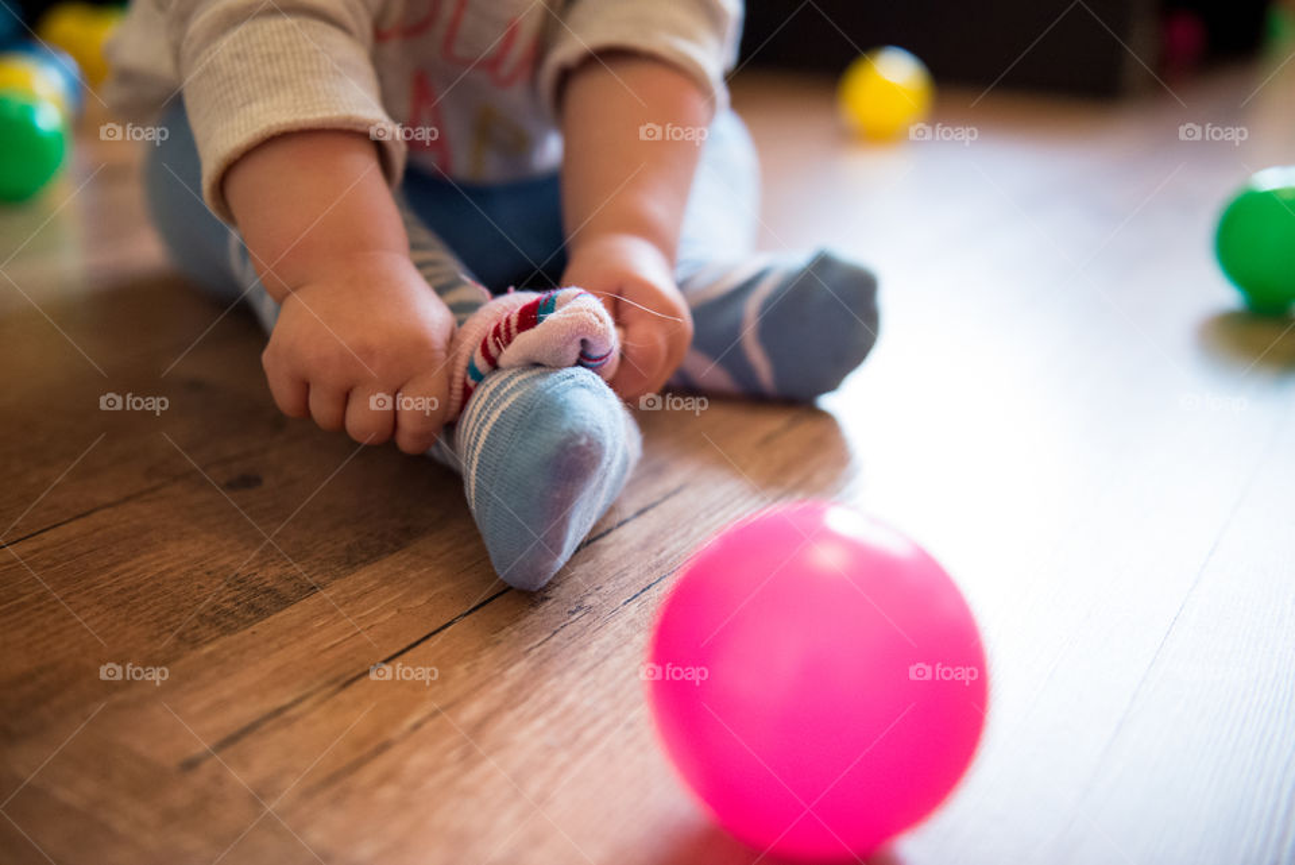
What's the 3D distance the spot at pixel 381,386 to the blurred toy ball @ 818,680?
5.9 inches
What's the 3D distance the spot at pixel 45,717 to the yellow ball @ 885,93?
30.4 inches
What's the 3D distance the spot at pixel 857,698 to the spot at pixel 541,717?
2.9 inches
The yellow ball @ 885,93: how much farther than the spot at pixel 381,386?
24.0 inches
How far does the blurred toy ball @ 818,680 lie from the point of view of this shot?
13.7 inches
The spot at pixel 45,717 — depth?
14.9 inches
